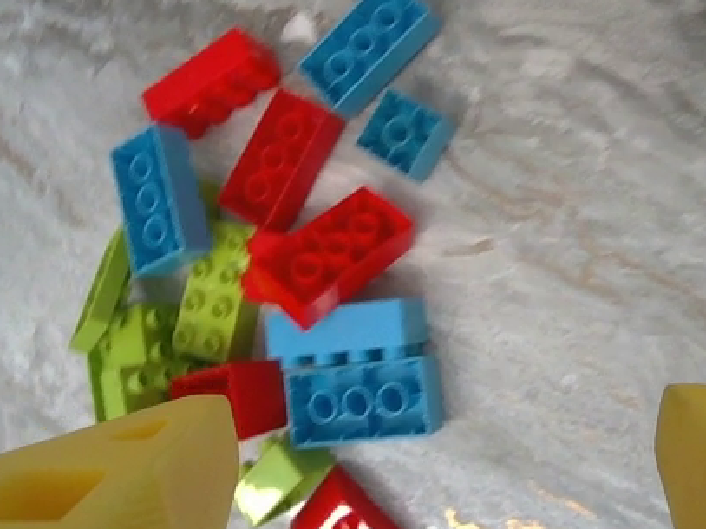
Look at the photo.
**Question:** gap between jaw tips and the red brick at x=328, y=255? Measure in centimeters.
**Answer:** Distance is 19.8 centimetres.

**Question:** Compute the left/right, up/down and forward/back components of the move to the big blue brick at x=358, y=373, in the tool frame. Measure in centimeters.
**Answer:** You'd move 3.5 centimetres to the left, 13.4 centimetres down and 15.8 centimetres forward.

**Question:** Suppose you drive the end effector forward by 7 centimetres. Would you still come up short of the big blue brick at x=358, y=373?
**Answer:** yes

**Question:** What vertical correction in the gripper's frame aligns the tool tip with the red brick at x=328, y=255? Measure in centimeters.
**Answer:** The up/down offset of the red brick at x=328, y=255 from the tool axis, in the tool frame, is 8.3 centimetres down.

